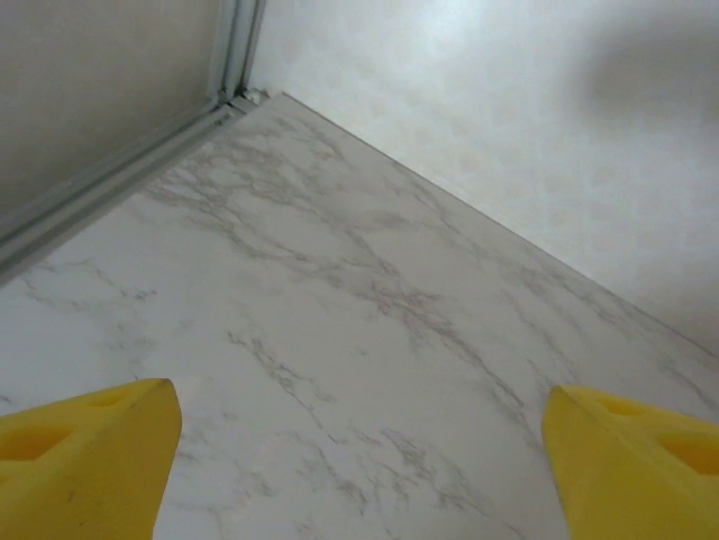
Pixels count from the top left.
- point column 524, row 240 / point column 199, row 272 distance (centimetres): 40
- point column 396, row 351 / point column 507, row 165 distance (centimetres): 27
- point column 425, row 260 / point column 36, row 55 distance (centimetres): 37
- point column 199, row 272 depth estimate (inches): 14
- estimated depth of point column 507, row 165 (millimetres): 515
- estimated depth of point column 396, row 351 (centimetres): 39
